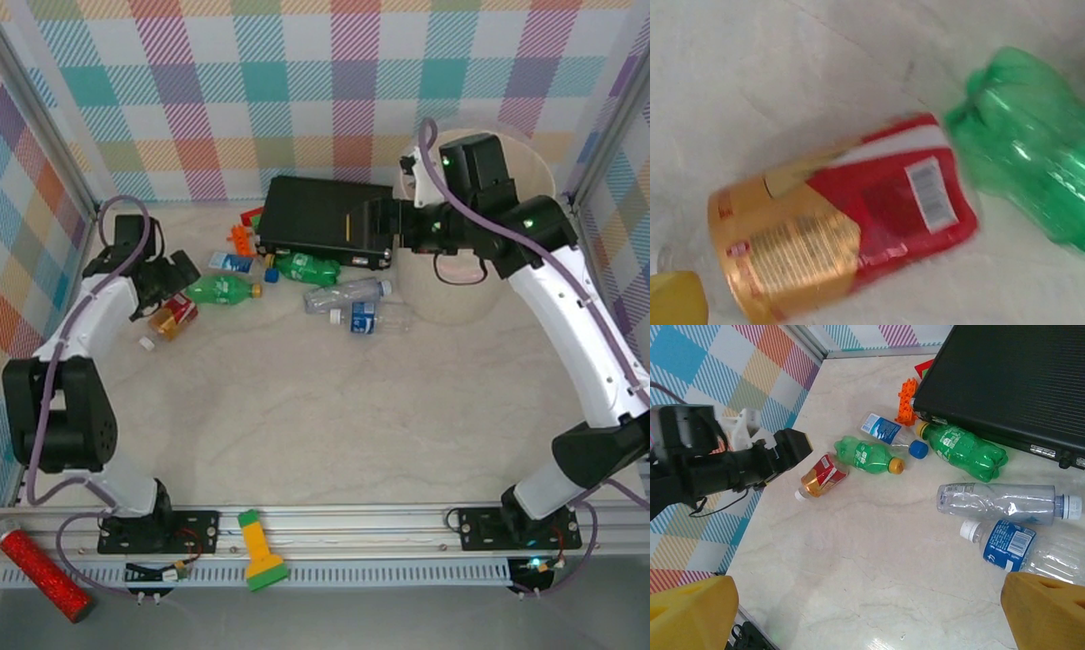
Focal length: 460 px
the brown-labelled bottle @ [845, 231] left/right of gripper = left
